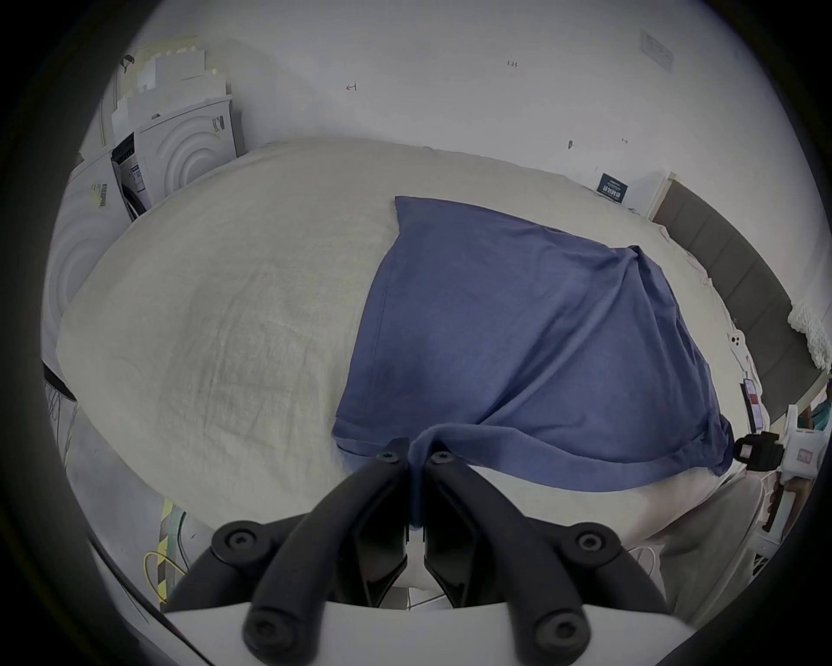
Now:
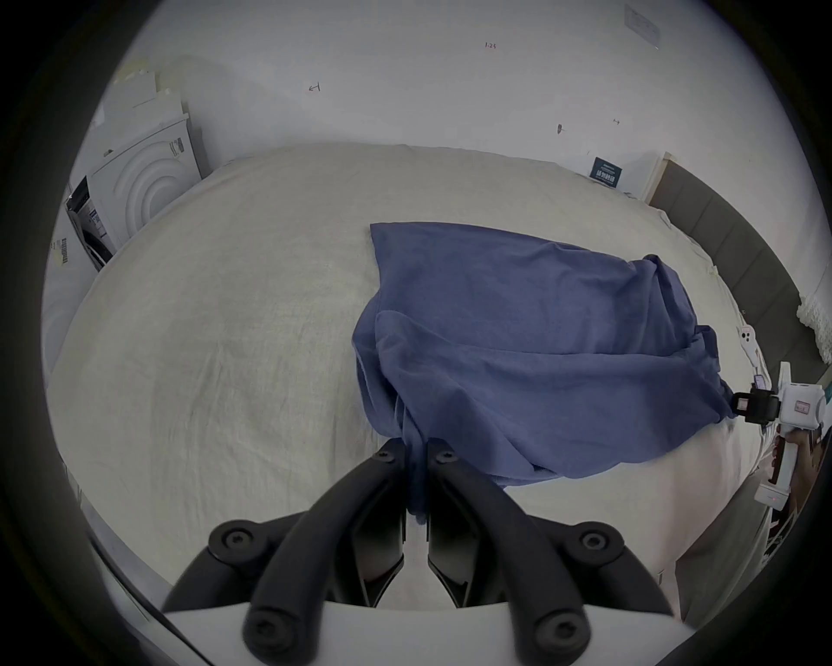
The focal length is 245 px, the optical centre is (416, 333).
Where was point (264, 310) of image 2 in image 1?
[305, 241]
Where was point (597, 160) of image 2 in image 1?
[604, 176]
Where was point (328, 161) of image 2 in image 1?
[360, 152]
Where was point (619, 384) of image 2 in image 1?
[589, 321]
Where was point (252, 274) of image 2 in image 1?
[296, 219]
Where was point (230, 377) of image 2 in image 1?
[271, 279]
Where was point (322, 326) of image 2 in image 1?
[352, 252]
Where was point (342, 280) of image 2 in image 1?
[371, 228]
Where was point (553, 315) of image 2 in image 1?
[534, 267]
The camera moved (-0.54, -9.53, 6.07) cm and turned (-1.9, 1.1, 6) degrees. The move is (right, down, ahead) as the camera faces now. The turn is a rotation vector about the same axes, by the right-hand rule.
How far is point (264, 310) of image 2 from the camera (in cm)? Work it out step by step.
In image 1: (305, 241)
Lens distortion: too large to triangulate
Estimated depth ≈ 23.3 cm
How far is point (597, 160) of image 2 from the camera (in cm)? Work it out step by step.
In image 1: (604, 176)
Lens distortion: too large to triangulate
Estimated depth ≈ 72.6 cm
